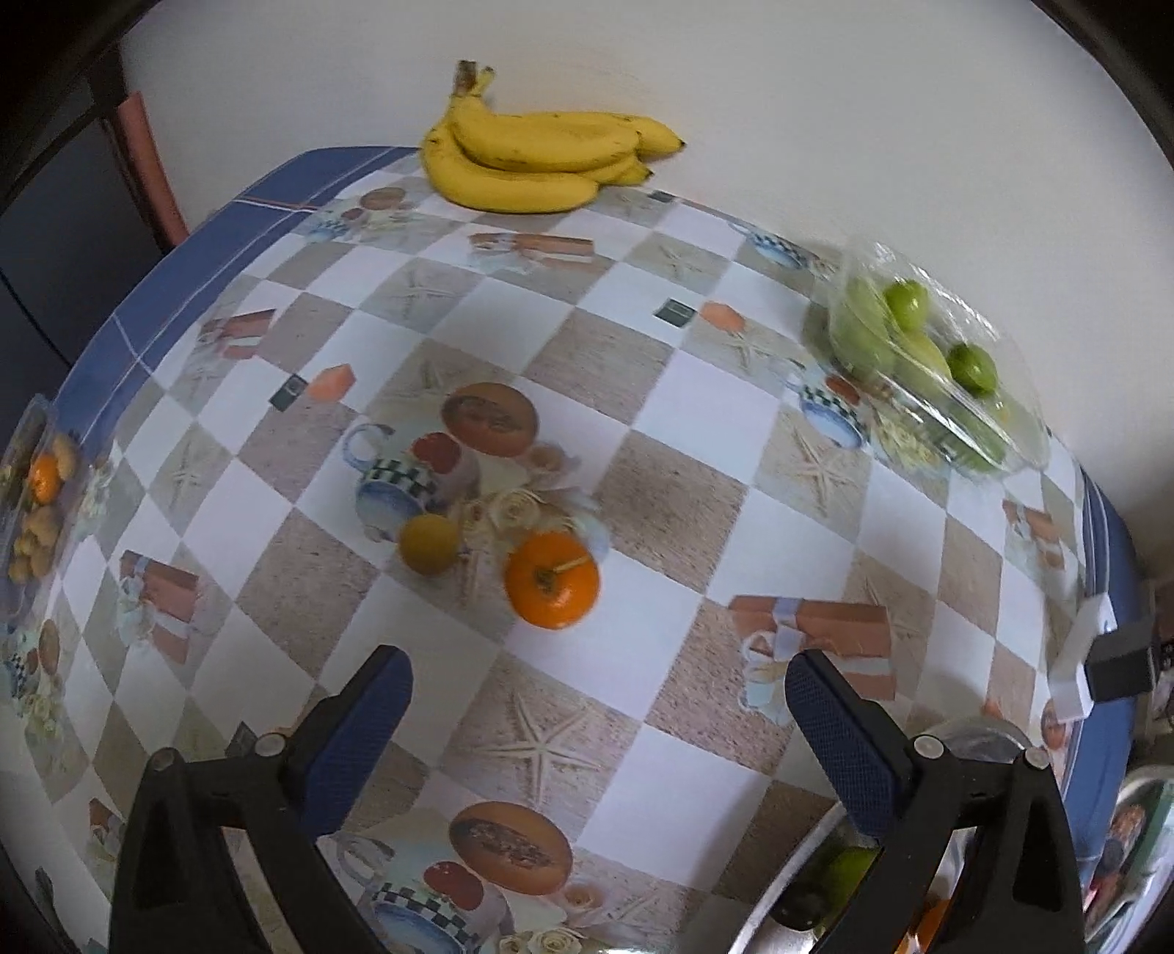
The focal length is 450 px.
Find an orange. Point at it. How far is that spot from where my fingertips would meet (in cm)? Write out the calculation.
Where the fingertips would meet: pixel (593, 633), depth ≈ 13.1 cm
Orange: pixel (552, 574), depth ≈ 16.1 cm
Ahead = object depth − fingertip depth = 16.1 − 13.1 = 3.0 cm
Right of the fingertips ≈ -1.5 cm
Down from the fingertips ≈ -1.4 cm
Total distance = √(ahead² + right² + down²) = √(3.0² + (-1.5)² + (-1.4)²) = 3.6 cm
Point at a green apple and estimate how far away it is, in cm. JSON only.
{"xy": [907, 296], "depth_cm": 24.0}
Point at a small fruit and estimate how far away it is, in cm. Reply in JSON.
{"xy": [430, 538], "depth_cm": 17.6}
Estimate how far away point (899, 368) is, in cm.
21.8
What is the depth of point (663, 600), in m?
0.191
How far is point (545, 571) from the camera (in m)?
0.161
